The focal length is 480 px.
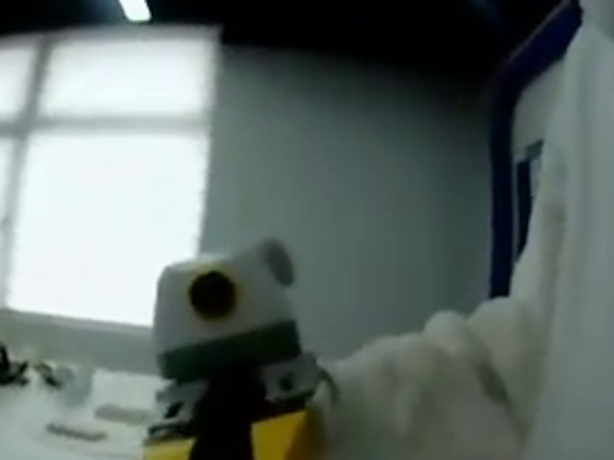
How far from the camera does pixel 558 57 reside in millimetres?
1969

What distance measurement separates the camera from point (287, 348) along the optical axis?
0.246 meters

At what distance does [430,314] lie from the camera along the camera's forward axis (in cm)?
253.1

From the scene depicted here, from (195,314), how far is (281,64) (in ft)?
8.511

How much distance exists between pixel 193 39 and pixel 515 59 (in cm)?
179.8

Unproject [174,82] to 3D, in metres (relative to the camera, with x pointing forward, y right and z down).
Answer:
(2.564, -0.715, -0.864)

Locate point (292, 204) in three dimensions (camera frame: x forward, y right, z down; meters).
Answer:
(2.527, -0.076, -0.138)

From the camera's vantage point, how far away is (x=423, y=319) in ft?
8.278

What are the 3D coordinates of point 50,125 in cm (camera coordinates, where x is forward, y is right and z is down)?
(243.7, -144.1, -66.2)

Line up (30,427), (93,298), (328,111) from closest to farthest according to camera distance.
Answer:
(30,427)
(93,298)
(328,111)

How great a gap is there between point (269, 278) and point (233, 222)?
7.391ft

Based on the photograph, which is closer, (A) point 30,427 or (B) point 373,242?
(A) point 30,427

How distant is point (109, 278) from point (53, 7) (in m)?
1.805

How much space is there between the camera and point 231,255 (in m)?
0.252

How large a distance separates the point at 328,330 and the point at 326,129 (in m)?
1.087

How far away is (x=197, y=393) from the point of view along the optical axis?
8.46 inches

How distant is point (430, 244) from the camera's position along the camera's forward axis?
258.5cm

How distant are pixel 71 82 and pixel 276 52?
1212 millimetres

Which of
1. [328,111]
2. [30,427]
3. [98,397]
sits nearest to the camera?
[30,427]

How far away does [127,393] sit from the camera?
4.918 ft

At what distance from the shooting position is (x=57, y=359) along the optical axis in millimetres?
2263

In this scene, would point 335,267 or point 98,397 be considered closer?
point 98,397

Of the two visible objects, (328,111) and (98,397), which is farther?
(328,111)
